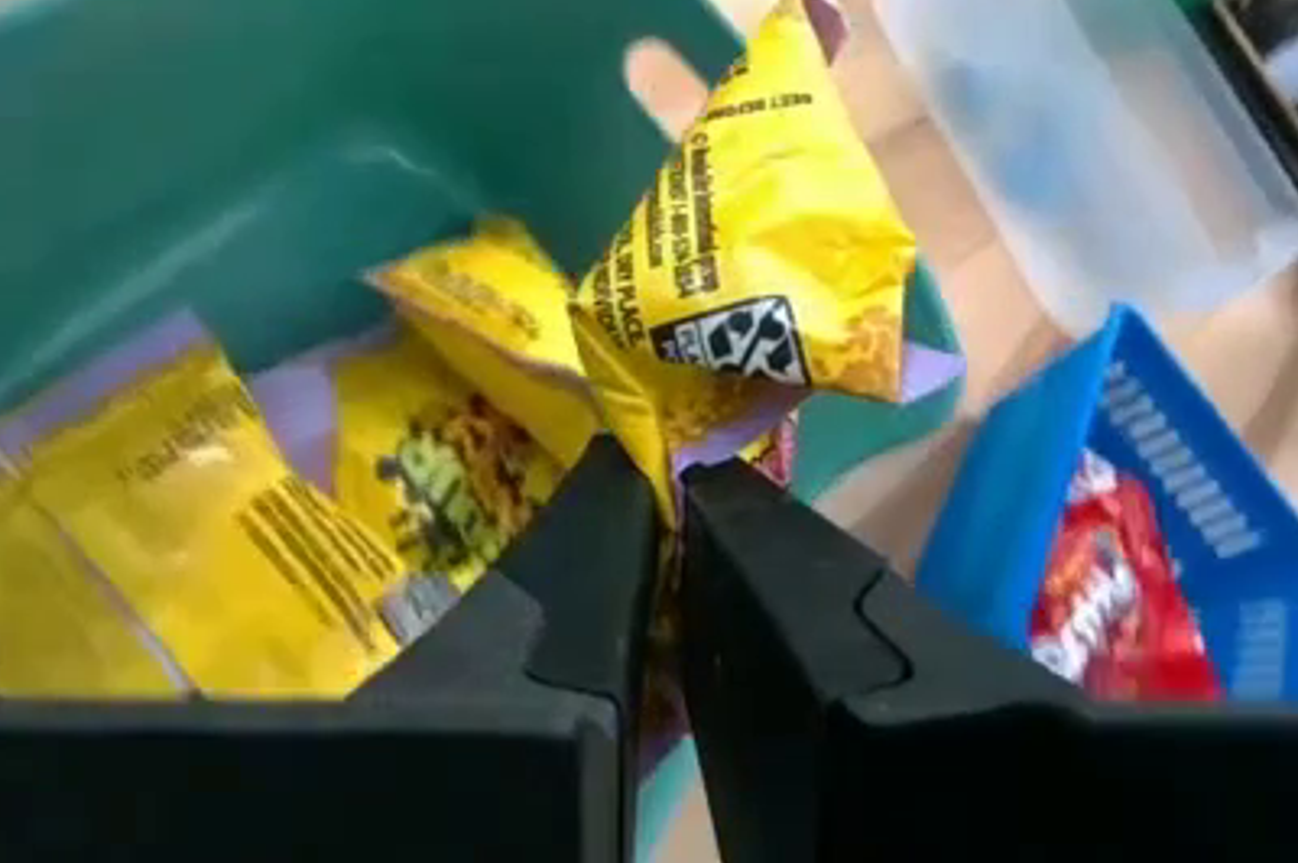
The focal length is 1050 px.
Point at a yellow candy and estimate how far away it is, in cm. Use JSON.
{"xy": [757, 283], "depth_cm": 9.5}
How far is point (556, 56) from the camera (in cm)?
23.0
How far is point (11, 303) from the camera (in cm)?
17.5
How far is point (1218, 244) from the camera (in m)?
0.448
